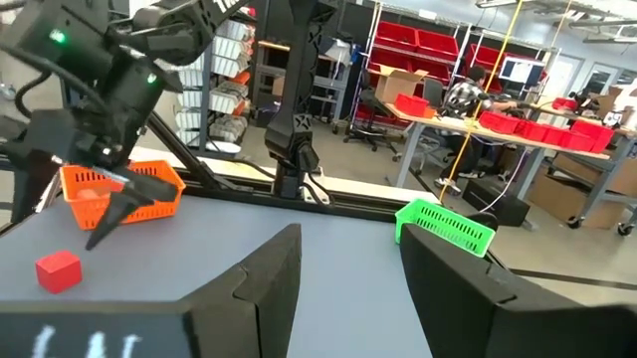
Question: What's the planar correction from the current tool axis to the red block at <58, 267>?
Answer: It's 28.9 cm to the left and 15.0 cm down.

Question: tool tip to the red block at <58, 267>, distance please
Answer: 37.6 cm away.

